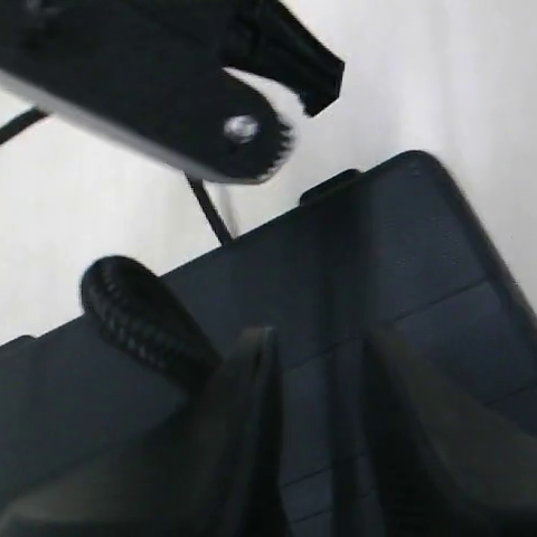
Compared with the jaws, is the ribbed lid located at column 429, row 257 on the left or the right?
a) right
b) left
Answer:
a
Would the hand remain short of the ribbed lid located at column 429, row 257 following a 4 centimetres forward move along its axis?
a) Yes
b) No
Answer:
a
